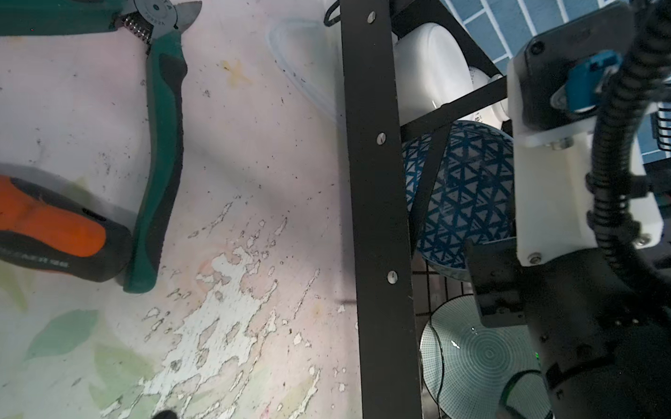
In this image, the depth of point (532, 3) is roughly 20.0 in.
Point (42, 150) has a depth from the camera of 5.9 in.
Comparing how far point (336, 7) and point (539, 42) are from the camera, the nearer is point (539, 42).
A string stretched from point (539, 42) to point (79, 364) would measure 9.1 in.
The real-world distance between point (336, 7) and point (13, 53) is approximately 9.4 in.
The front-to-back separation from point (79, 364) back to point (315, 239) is 4.4 in.
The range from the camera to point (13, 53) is 6.0 in.
